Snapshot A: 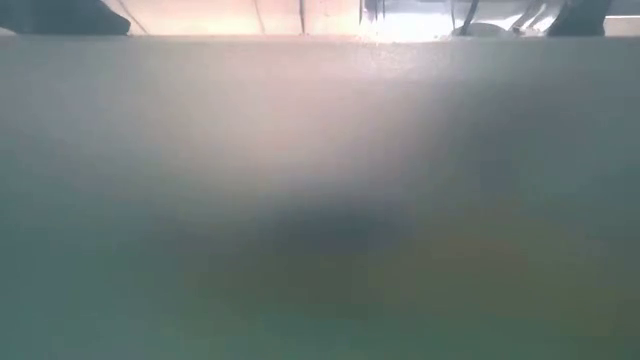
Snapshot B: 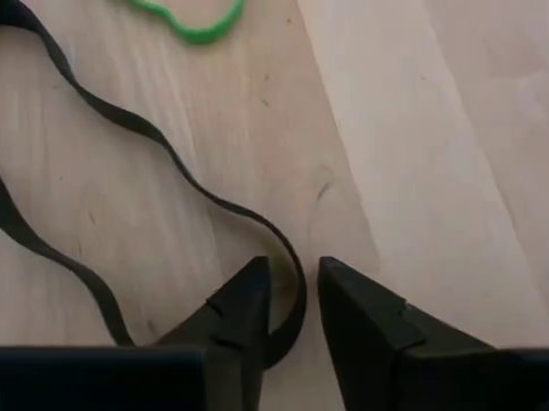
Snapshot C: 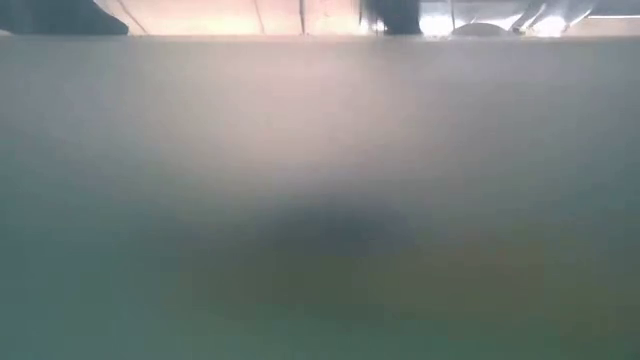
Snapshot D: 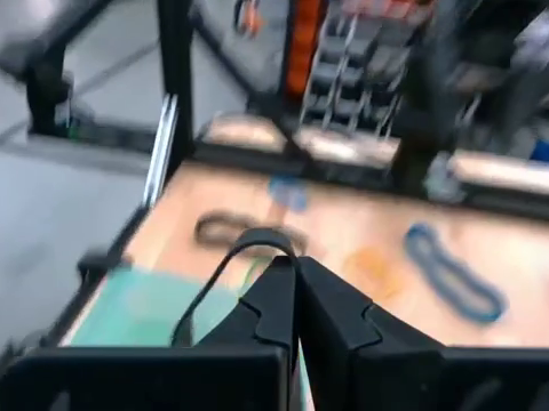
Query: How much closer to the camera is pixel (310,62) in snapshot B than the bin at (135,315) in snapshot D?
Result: 0.239 metres
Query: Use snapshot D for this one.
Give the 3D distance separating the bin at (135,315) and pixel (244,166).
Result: 0.297 metres
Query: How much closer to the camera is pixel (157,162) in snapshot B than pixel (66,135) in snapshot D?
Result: 0.497 metres
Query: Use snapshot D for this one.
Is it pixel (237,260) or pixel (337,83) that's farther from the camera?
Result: Pixel (337,83)
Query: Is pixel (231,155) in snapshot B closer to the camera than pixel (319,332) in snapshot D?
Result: No
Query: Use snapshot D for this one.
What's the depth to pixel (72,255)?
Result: 1.443 metres
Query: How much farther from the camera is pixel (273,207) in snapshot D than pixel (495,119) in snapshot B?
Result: 0.406 metres
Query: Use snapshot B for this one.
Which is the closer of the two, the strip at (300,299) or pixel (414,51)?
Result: The strip at (300,299)
